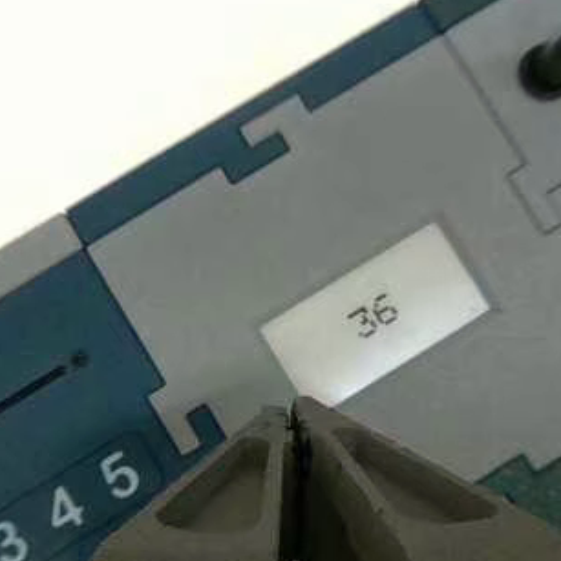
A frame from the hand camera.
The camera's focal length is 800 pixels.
[request] What is the longest measurement of the white label located at (408,296)? Give it in centimeters. A rough figure will do.
[reply] approximately 5 cm
